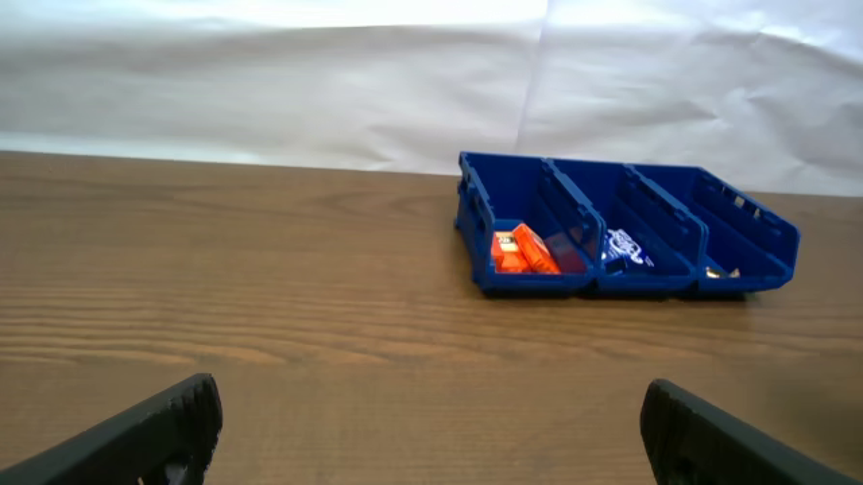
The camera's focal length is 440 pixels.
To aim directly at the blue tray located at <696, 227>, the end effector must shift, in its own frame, down.
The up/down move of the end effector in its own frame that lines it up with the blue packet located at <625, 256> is 12 cm down.
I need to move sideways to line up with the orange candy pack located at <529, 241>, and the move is 9 cm to the right.
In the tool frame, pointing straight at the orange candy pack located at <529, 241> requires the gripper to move down.
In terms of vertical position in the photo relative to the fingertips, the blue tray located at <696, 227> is further up.
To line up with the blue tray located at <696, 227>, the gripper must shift right.
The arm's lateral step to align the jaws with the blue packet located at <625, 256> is 17 cm to the right.
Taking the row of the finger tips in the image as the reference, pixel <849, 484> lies below it.
